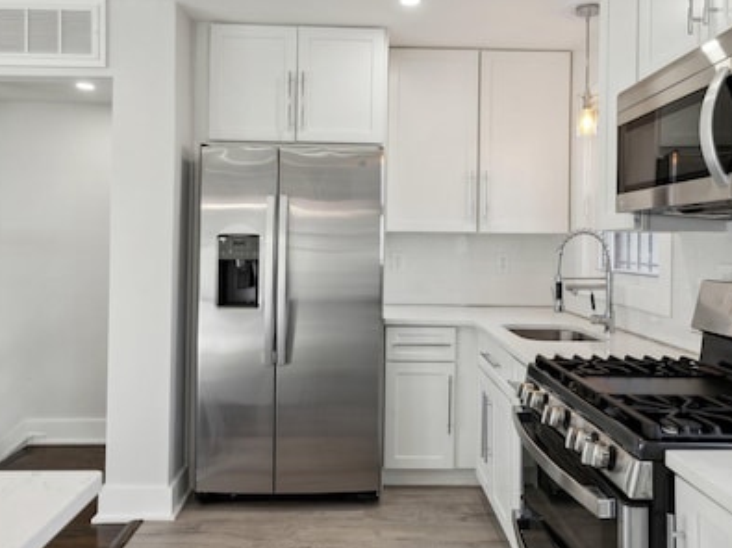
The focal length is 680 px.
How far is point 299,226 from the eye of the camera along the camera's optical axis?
335 cm

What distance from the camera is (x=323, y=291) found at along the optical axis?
11.1 feet

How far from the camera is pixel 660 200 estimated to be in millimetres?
1844

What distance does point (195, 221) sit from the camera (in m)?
3.49

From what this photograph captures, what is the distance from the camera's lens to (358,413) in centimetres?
342

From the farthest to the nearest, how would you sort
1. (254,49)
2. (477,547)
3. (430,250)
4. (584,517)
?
(430,250), (254,49), (477,547), (584,517)

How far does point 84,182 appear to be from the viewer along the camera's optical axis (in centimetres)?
438

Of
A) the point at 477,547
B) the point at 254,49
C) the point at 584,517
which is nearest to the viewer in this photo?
the point at 584,517

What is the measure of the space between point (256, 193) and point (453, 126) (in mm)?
1264

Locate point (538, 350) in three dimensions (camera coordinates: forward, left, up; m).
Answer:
(2.56, -0.65, -0.29)

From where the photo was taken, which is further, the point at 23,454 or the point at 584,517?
the point at 23,454

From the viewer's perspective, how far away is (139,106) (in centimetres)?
325

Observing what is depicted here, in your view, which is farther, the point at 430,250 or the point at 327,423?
the point at 430,250

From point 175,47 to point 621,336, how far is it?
246 cm

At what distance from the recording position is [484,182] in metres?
3.89

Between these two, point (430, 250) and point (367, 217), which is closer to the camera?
point (367, 217)

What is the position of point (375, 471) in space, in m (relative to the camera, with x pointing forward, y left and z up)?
(3.44, -0.05, -0.98)

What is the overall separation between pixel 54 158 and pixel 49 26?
1.35 m

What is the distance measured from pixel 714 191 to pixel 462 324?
212 cm

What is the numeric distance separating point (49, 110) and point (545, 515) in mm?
3913

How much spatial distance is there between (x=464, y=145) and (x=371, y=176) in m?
0.79

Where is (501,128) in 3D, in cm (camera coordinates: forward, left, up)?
(388, -78, 85)

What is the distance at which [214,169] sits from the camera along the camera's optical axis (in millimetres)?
3321
